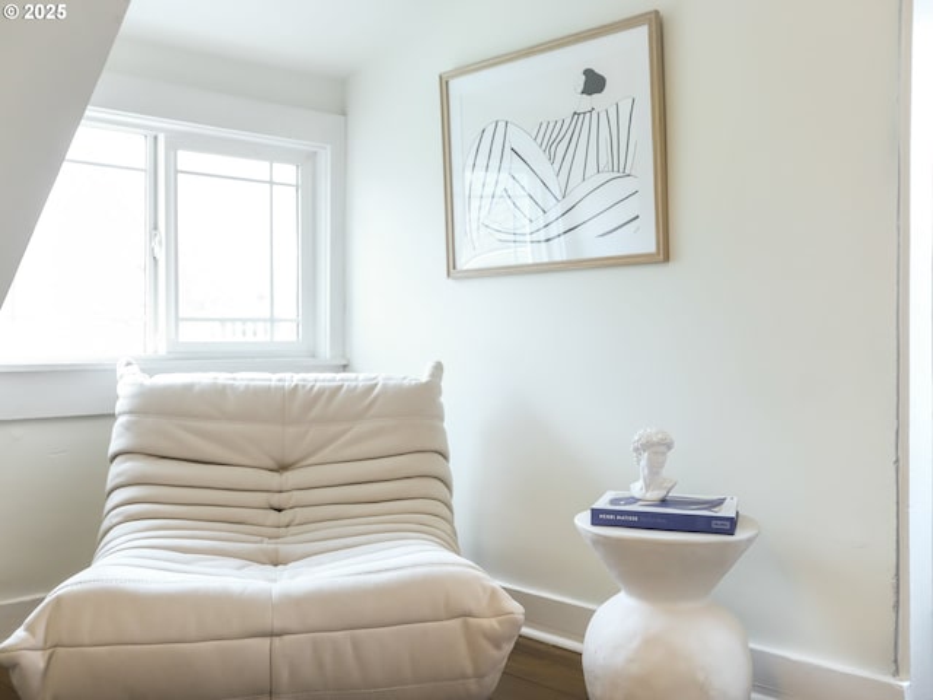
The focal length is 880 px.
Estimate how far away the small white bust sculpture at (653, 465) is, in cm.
204.5
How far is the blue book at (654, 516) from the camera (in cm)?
195.2
